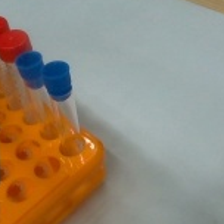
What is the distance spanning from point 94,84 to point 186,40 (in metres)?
0.127

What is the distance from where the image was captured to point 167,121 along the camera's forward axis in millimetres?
297

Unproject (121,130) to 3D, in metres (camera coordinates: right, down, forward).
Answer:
(0.009, 0.017, 0.295)

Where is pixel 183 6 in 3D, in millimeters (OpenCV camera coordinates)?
(98, -144, 433)

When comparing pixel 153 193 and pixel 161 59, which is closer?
pixel 153 193

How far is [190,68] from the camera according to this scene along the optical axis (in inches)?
13.57

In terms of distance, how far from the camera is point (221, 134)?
0.921ft

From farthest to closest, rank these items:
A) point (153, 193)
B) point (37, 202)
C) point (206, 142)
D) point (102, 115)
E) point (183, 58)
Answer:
1. point (183, 58)
2. point (102, 115)
3. point (206, 142)
4. point (153, 193)
5. point (37, 202)

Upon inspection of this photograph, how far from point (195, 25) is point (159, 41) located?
0.184ft

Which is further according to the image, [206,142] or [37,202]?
[206,142]

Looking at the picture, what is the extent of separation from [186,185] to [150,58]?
0.164 meters

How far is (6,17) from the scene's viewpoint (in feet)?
1.500

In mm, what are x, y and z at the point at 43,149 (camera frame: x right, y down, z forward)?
(-48, 26, 227)

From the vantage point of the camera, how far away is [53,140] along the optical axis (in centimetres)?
23.1

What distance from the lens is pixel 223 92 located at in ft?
1.037

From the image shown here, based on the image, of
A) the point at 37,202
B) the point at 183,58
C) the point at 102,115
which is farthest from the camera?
the point at 183,58

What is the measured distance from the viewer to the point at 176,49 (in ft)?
1.214

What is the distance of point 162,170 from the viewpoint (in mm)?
262

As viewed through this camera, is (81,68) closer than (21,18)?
Yes

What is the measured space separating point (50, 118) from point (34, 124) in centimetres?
1.7

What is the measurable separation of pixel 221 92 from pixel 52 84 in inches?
7.84

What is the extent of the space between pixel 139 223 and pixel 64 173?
0.070 metres

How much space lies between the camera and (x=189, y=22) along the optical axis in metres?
0.405
